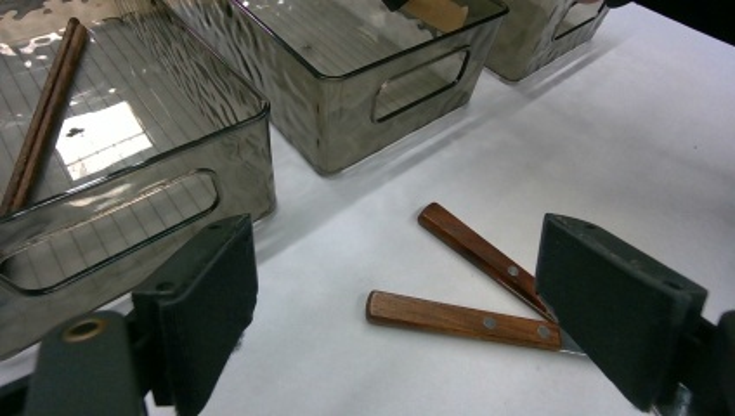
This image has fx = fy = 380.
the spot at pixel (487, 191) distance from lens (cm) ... 25
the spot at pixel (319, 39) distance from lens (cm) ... 33
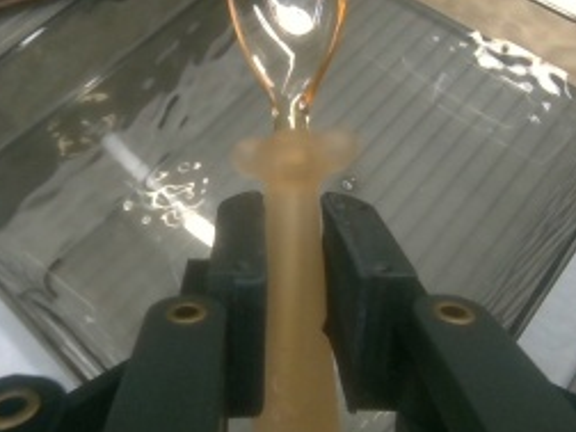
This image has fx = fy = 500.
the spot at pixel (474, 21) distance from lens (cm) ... 28
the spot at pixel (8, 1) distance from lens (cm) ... 27
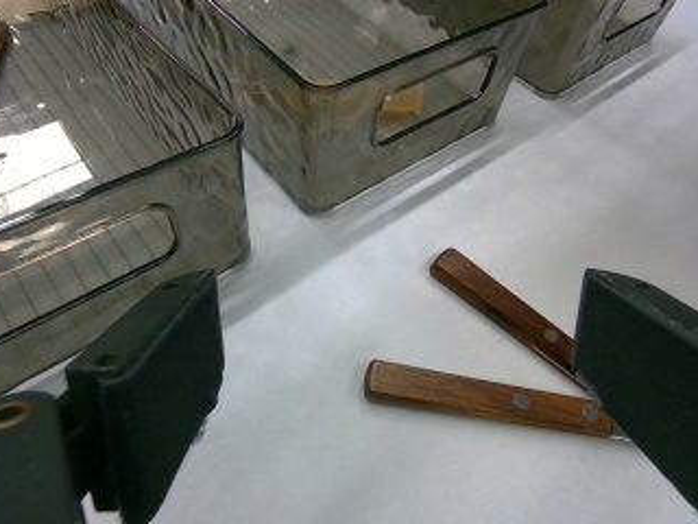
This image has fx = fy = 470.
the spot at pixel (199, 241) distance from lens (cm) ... 19
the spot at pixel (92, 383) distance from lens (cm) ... 6
